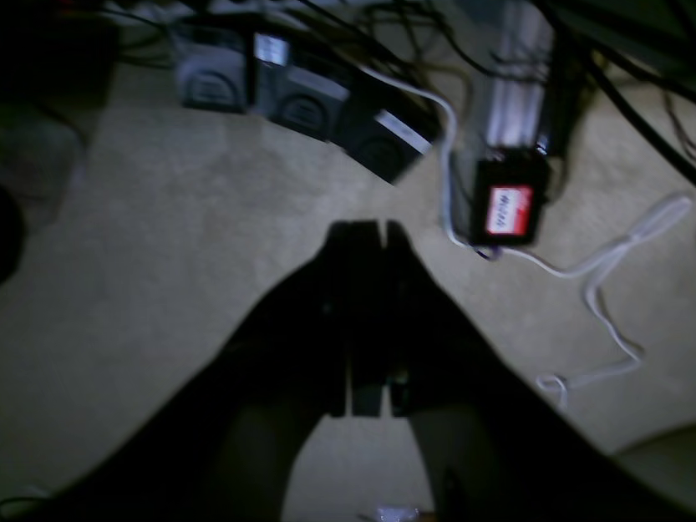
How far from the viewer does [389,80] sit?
550 mm

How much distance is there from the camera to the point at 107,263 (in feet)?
2.47

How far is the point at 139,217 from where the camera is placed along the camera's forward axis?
697 millimetres

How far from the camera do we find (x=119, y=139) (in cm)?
62.6

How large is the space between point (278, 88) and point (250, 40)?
0.06m

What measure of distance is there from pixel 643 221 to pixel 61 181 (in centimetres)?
85.3

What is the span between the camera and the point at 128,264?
0.75 meters

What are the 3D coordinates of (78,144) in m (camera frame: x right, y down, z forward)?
(-0.367, -0.159, 0.636)

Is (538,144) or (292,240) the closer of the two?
(538,144)

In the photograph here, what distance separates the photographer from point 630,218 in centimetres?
66.0

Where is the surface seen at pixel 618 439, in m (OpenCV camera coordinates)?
(0.598, 0.395, 0.964)

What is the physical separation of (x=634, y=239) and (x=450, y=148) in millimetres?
330

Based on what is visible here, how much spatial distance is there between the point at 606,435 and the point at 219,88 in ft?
3.33

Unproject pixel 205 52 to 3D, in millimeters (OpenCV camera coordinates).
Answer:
(-157, -230, 516)

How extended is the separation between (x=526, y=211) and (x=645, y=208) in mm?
237

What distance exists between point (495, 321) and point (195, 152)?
55.5 centimetres

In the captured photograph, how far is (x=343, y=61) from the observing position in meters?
0.54

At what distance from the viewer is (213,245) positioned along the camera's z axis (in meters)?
0.72

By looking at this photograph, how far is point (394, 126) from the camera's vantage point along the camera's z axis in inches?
21.93

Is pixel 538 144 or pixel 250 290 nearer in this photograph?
pixel 538 144
